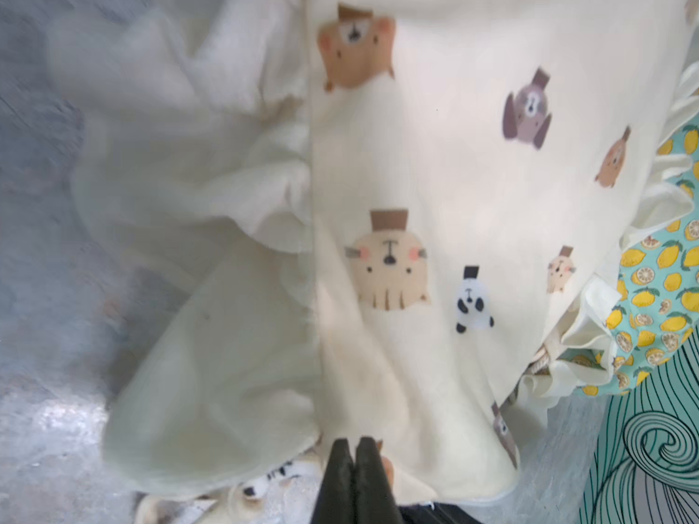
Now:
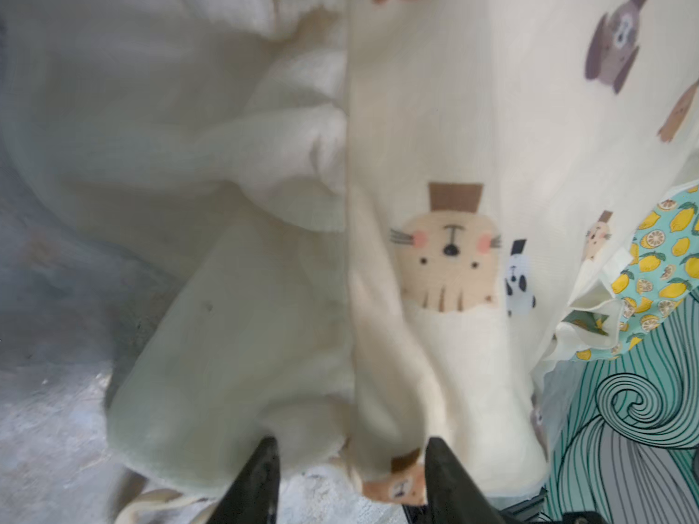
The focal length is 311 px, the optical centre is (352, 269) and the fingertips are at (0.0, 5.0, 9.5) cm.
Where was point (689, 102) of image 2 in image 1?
[622, 154]
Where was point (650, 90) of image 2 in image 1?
[572, 146]
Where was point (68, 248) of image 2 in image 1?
[130, 306]
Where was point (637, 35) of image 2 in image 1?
[546, 106]
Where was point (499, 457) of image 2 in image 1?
[462, 452]
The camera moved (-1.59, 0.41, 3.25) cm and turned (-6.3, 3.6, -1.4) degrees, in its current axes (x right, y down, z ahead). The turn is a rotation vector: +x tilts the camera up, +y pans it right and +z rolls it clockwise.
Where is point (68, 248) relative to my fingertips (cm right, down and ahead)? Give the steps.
Same point in image 1: (130, 306)
Lens distortion: small
Corrected for the turn = (130, 306) rotated by (6.3, -3.6, 1.4) degrees = (100, 267)
Disparity in x = 100 - 68 = 32 px
Pixels from centre = 100 - 352 = -252 px
Depth = (focal length · move right - pixels from centre · move ahead) / disparity = (311 · (-1.59) - (-252) · 3.25) / 32 = (-494.49 - (-819)) / 32 = 324.51 / 32 = 10.1 cm
Right of the camera = (x - centre x) · depth / focal length = (68 - 352) · 10.1 / 311 = -9.2 cm
Down from the camera = (y - centre y) · depth / focal length = (248 - 269) · 10.1 / 311 = -0.7 cm
From the fingertips = (right, down, depth) - fingertips = (-9.2, -0.7, 10.1) - (0.0, 5.0, 9.5) = (-9.2, -5.7, 0.6) cm
Between the fingers? no
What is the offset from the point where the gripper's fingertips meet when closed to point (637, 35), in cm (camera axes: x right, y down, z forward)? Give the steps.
Same point in image 1: (546, 106)
Lens distortion: small
Corrected for the turn = (546, 106) rotated by (6.3, -3.6, 1.4) degrees = (536, 72)
Disparity in x = 536 - 637 = -101 px
Pixels from centre = 536 - 352 = 184 px
Depth = (focal length · move right - pixels from centre · move ahead) / disparity = (311 · (-1.59) - 184 · 3.25) / (-101) = (-494.49 - 598) / (-101) = -1092.49 / (-101) = 10.8 cm
Right of the camera ≈ 9.9 cm
Down from the camera ≈ -7.6 cm
From the fingertips = (right, down, depth) - fingertips = (9.9, -7.6, 10.8) - (0.0, 5.0, 9.5) = (9.9, -12.6, 1.3) cm
Between the fingers? no
